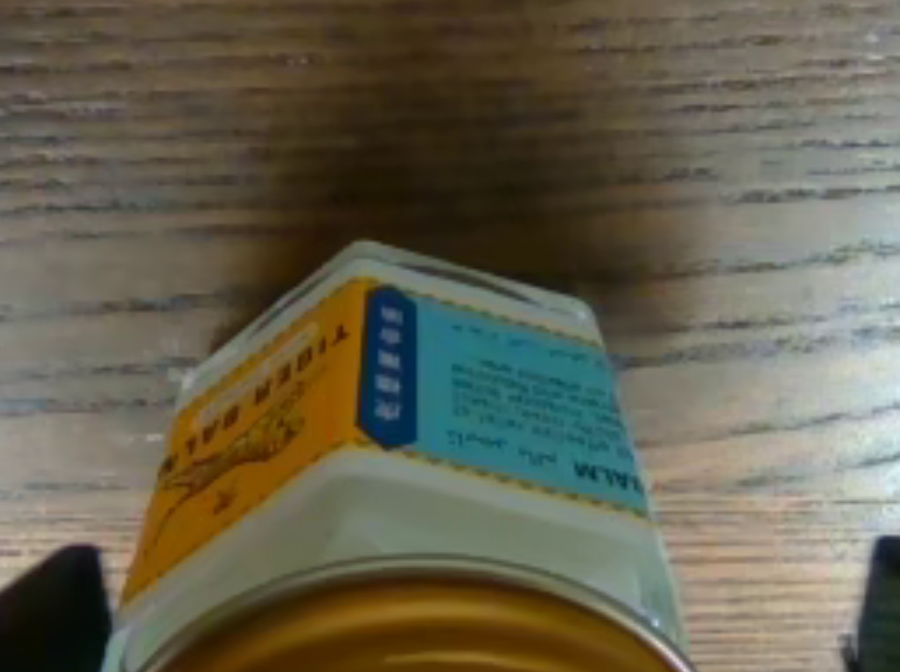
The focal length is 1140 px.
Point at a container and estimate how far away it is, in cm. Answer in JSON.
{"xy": [397, 659], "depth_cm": 6.1}
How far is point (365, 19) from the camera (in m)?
0.095
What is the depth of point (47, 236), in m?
0.102
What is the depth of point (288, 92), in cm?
9.8
